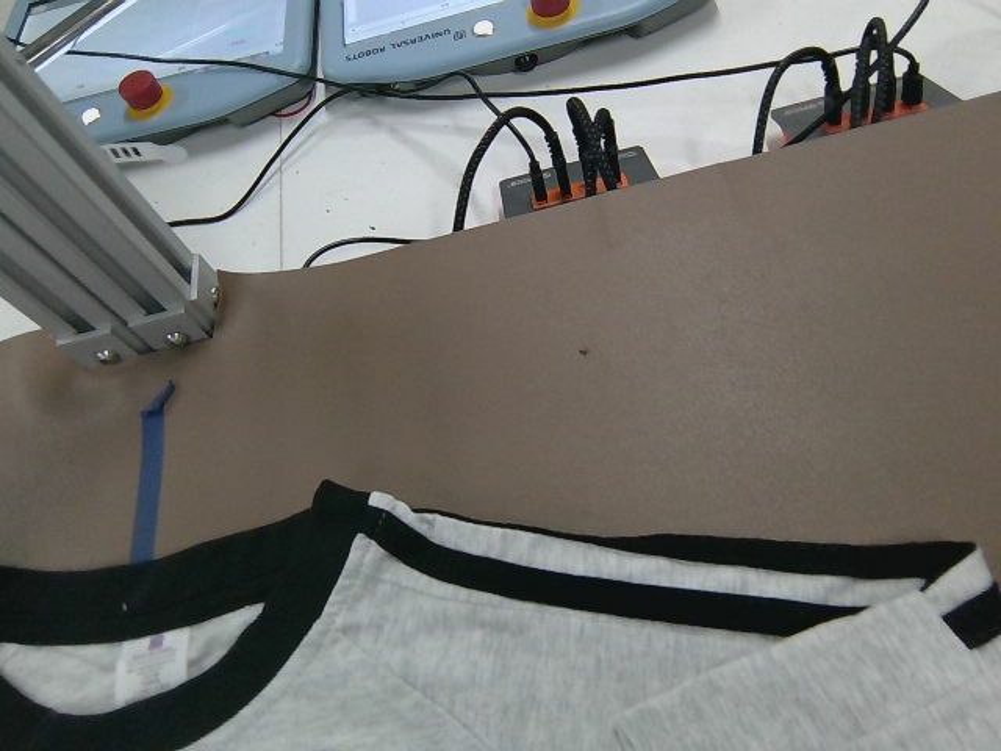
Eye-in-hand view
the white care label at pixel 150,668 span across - 27 millimetres
